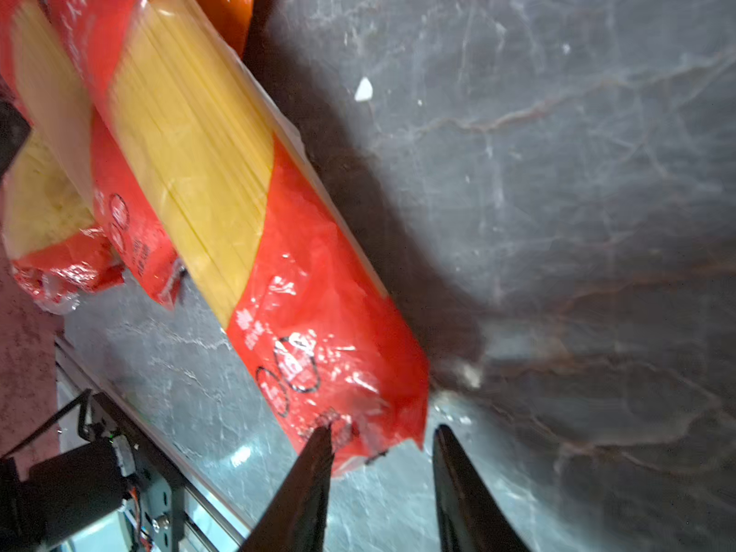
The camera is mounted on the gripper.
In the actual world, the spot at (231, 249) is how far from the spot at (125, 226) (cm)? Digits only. 12.3
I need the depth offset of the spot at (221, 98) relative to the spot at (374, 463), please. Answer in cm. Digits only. -2.9
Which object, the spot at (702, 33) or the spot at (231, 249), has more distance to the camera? spot at (231, 249)
